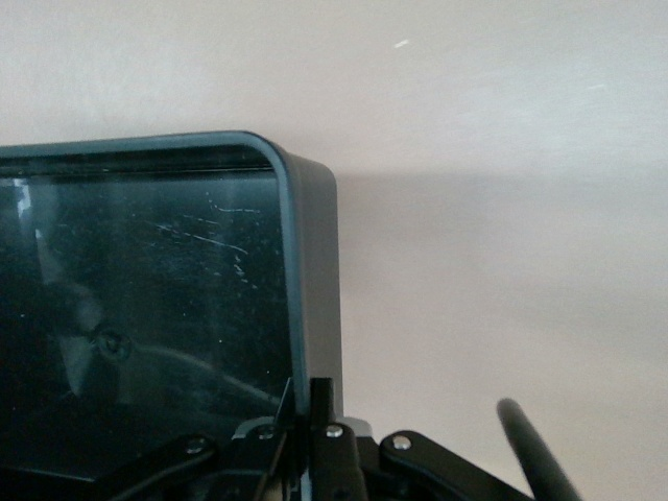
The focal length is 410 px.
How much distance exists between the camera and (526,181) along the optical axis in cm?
29.9

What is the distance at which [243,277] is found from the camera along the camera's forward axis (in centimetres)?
22.4

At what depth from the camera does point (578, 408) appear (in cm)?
34.6

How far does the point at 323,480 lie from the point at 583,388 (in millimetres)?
336

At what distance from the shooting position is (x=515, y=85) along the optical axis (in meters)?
0.28

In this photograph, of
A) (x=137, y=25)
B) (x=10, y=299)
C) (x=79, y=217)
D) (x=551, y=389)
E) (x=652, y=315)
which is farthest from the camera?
(x=551, y=389)

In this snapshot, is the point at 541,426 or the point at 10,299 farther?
the point at 541,426

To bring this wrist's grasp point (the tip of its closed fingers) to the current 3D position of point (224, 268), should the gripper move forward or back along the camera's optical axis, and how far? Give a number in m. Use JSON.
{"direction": "forward", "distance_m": 0.062}

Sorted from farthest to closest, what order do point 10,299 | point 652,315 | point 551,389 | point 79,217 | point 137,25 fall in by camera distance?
point 551,389 → point 652,315 → point 137,25 → point 10,299 → point 79,217

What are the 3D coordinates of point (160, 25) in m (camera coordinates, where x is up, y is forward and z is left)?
(0.167, 0.294, 0.130)

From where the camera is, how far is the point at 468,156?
298 mm

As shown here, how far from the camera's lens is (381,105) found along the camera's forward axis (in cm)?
29.4

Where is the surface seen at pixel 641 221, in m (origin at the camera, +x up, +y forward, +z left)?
(0.023, 0.298, -0.227)

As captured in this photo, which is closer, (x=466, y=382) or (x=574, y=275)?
(x=574, y=275)

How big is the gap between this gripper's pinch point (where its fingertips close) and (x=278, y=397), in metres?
0.08

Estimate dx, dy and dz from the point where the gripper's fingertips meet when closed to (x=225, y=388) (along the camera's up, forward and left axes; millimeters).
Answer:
(-23, 80, 56)

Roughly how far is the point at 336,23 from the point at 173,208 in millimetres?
174

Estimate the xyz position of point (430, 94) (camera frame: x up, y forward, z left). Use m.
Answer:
(0.113, 0.289, -0.067)

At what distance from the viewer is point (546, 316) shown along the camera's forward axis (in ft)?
1.07

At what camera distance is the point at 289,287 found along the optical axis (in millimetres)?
129

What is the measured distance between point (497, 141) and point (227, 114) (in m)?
0.20

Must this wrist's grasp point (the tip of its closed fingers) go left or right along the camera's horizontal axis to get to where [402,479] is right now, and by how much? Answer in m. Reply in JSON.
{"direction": "right", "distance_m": 0.028}

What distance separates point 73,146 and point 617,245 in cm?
34.9

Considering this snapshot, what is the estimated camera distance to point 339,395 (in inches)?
7.72

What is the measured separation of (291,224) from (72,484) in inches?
10.94

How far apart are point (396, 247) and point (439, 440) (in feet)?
0.61
